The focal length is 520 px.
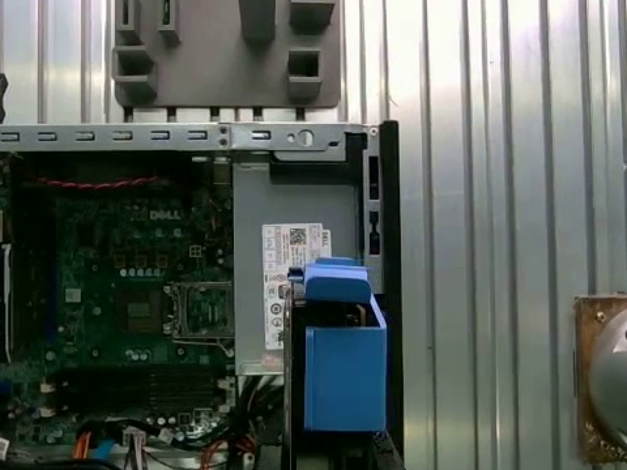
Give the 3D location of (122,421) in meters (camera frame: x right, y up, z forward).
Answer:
(-0.163, -0.159, 0.433)

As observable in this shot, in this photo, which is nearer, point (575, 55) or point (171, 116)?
point (171, 116)

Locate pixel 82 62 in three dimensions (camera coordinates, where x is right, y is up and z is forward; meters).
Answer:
(-0.213, 0.160, 0.466)

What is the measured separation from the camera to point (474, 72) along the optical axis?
1.628ft

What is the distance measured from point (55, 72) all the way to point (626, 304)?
22.52 inches

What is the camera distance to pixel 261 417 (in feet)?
1.476

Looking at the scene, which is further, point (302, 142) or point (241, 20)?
point (241, 20)

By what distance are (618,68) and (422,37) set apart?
7.69 inches

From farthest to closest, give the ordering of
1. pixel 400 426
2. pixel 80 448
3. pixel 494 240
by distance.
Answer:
pixel 494 240
pixel 80 448
pixel 400 426

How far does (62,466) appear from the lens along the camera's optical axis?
37.8cm

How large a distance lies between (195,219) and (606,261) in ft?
1.285

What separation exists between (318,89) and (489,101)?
169 millimetres

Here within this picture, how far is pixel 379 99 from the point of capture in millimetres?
489

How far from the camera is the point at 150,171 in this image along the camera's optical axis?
0.317 metres

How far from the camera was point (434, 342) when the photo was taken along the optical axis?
48.8 cm

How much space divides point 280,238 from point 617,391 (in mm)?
344

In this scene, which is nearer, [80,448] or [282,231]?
[282,231]

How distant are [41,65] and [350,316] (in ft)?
1.494

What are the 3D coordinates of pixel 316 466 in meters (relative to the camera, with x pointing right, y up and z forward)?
(0.001, -0.059, 0.132)

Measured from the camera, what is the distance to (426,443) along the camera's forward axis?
0.485 metres

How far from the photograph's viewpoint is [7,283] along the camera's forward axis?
37.3cm

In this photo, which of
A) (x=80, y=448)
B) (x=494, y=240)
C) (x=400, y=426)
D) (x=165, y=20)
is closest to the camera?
(x=400, y=426)

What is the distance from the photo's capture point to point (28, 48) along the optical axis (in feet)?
1.517
